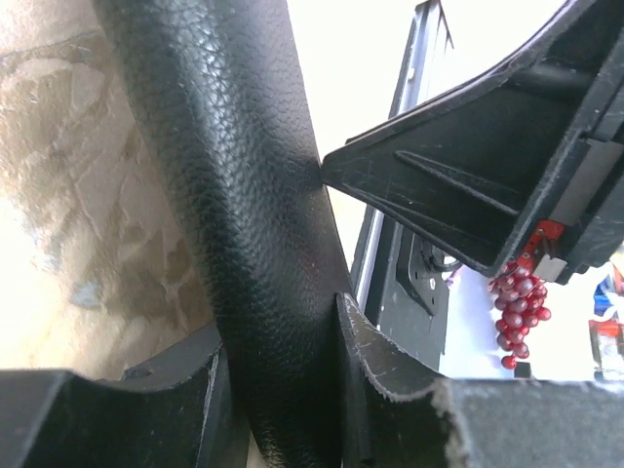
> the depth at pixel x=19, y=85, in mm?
92
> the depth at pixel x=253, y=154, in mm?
89
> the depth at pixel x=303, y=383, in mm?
104
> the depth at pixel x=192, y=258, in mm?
93
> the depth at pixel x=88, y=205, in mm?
103
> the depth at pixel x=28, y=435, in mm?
30
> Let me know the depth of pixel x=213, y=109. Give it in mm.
80
